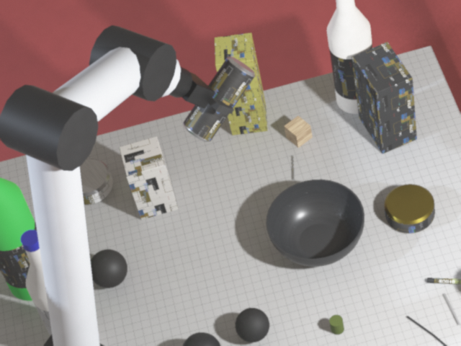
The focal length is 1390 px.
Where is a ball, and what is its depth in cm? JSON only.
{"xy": [252, 325], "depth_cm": 224.0}
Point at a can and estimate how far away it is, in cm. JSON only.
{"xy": [95, 181], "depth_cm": 249.3}
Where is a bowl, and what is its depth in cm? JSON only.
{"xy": [315, 222], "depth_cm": 240.3}
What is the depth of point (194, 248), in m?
2.414
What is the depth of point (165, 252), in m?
2.418
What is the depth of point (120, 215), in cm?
248.1
